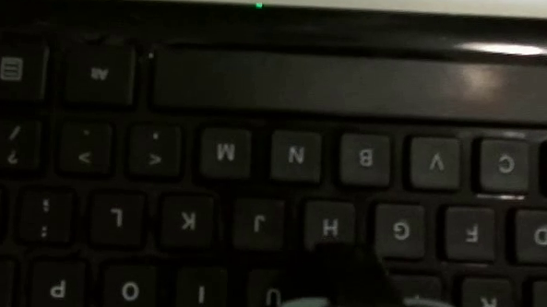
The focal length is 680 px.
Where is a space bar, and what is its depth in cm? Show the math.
Location: (206, 78)
Edge pixels: (355, 117), (358, 57)
Span in the image = √((358 − 355)² + (117 − 57)²) = 60 px
True span ≈ 1.7 cm
Distance = focal length × true span / span in the image = 680 × 1.7 / 60 = 19.3 cm
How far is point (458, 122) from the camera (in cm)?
18.3
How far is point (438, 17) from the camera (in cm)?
18.8
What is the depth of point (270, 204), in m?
0.179
